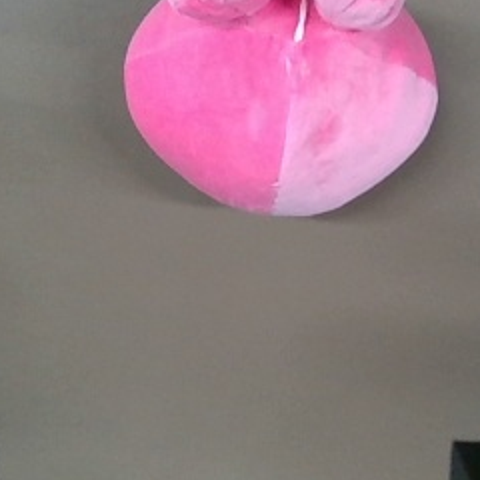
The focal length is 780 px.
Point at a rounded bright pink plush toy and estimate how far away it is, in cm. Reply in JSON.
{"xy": [285, 87], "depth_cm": 39.1}
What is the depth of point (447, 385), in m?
0.58
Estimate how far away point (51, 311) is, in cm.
57.1
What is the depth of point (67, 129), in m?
0.54
